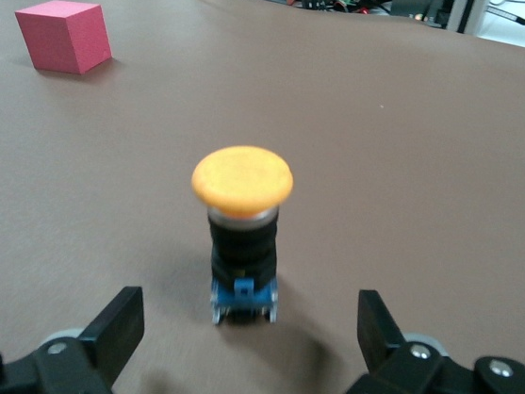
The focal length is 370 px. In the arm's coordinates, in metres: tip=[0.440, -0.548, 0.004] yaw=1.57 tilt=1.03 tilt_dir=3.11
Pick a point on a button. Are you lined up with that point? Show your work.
Button: pixel (242, 234)
Going straight down, the gripper lands at: (251, 309)
Offset right in the picture: about -0.003 m
Offset up in the picture: about 0.001 m
Picture right, in the arm's axes = (cos(yaw), sin(yaw)) = (cos(1.57), sin(1.57)) = (0.001, 1.000)
Picture up, in the arm's axes = (-sin(yaw), cos(yaw)) = (-1.000, 0.001)
Move = offset right * picture right + offset up * picture up = -0.003 * (0.001, 1.000) + 0.001 * (-1.000, 0.001) = (-0.001, -0.003) m
Target = tip + move = (0.440, -0.548) + (-0.001, -0.003) = (0.439, -0.551) m
Distance to move = sqrt((-0.001)^2 + (-0.003)^2) = 0.003 m
Lined up (within 0.02 m)? 0.003 < 0.02, so yes
